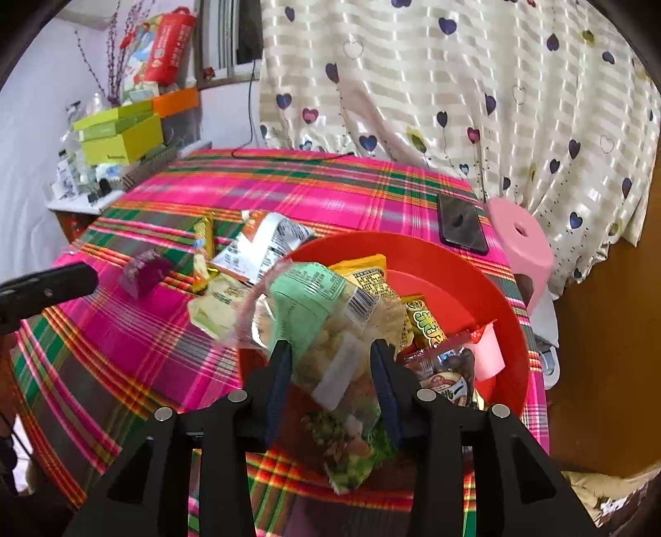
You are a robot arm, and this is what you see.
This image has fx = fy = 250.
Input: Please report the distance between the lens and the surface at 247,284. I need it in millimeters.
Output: Approx. 235mm
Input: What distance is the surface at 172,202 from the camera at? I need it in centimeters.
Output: Approx. 38.6cm
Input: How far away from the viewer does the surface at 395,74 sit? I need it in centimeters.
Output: Approx. 44.8cm
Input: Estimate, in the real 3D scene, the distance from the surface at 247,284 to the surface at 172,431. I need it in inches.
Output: Approx. 7.3in
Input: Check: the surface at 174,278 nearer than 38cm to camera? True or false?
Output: True
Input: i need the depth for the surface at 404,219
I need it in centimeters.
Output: Approx. 36.3cm
